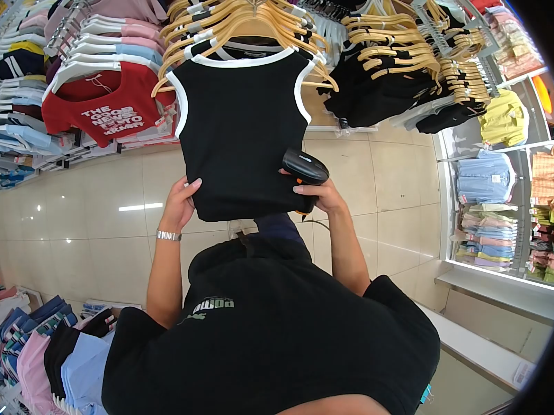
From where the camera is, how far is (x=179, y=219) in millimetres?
426

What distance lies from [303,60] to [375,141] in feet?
4.516

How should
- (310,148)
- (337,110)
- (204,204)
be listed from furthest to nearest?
(310,148) → (337,110) → (204,204)

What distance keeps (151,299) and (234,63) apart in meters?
0.514

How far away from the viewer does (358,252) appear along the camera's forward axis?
460 mm

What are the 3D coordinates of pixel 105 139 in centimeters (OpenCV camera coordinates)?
(-67.3, -27.7, 60.9)

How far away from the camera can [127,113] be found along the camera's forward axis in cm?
53.5

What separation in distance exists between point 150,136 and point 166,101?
47.5cm

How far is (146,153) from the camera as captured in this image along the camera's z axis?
120.9 cm

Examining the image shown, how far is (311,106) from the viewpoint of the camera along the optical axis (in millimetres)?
1257

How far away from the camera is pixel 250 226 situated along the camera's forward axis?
131.1 centimetres

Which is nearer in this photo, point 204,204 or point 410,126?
point 204,204

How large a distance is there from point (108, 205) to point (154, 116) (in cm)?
93.9

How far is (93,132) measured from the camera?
51.6 centimetres

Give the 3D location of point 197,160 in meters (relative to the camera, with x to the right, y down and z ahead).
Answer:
(-0.165, -0.099, 0.417)

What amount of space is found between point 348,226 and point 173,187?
40.1 cm

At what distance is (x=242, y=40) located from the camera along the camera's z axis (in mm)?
418

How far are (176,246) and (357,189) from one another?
1401 millimetres

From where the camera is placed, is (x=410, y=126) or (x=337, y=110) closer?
(x=337, y=110)

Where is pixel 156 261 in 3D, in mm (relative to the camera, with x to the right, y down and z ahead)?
(-256, 117, 392)

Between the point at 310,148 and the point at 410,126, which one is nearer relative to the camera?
the point at 410,126

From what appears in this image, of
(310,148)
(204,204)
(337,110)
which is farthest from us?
(310,148)

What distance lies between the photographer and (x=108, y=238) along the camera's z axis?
1.115 meters
